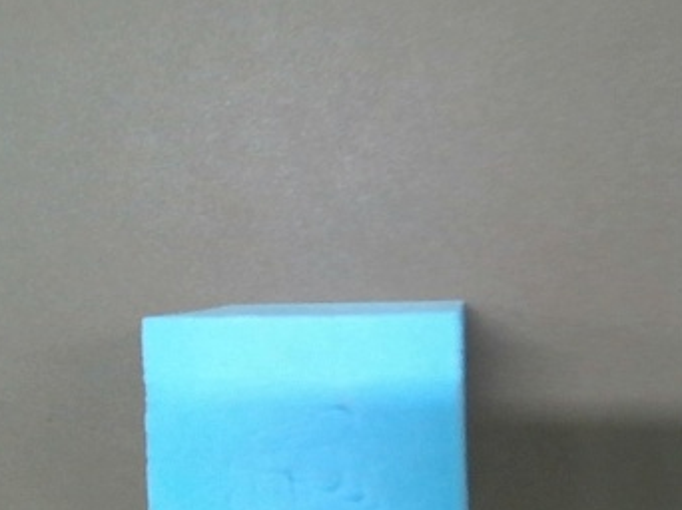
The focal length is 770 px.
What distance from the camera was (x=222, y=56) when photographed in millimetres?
206

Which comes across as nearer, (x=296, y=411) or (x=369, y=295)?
(x=296, y=411)

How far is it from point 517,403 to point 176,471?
0.088 metres

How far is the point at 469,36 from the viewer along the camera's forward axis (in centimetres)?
19.7

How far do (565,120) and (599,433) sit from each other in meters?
0.078

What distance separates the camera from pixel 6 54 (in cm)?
21.5

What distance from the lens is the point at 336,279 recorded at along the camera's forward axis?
0.656 ft

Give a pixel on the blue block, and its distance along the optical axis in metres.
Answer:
[306,467], 0.143 metres

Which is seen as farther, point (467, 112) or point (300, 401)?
point (467, 112)

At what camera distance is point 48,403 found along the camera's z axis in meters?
0.209

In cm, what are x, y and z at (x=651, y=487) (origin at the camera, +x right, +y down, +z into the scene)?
(7.6, 5.7, 18.6)

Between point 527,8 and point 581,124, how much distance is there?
33 mm

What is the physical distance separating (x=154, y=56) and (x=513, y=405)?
0.430 feet

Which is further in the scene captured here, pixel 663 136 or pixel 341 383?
pixel 663 136

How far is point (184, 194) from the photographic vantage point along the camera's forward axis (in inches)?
8.10

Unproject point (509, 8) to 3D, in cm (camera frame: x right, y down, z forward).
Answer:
(4.3, -6.3, 19.6)

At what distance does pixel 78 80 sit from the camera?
0.211 metres

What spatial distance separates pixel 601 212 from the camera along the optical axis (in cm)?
19.0
